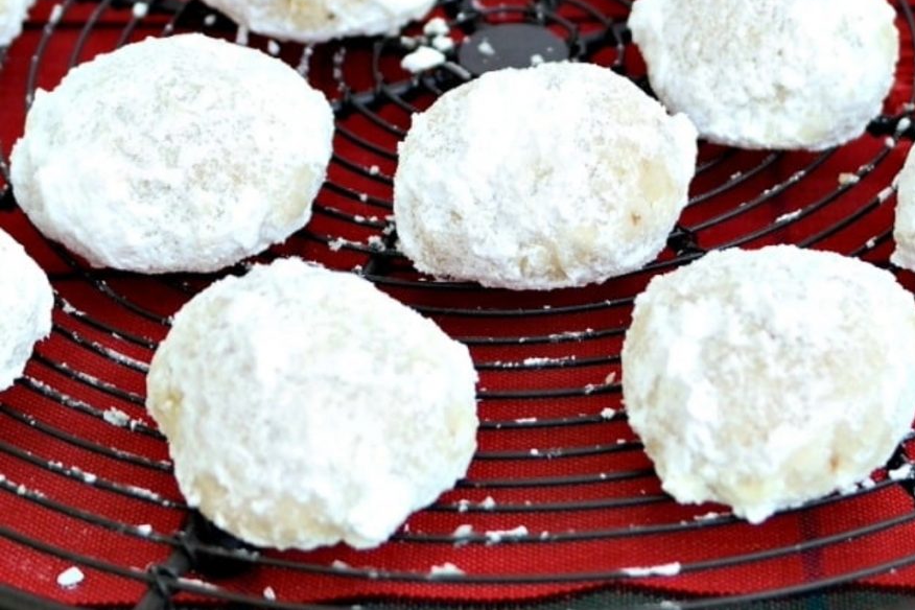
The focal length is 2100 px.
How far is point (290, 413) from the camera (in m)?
0.243
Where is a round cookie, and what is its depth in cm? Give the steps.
Pixel: (311, 406)
Edges: (150, 372), (475, 442)
Apparent size = √((475 - 150)² + (442 - 372)²) = 332 px
Real size ≈ 3.9 cm
Depth = focal length × real size / apparent size = 2100 × 3.9 / 332 = 24.7 cm
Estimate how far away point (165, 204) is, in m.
0.279
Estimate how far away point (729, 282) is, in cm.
25.8
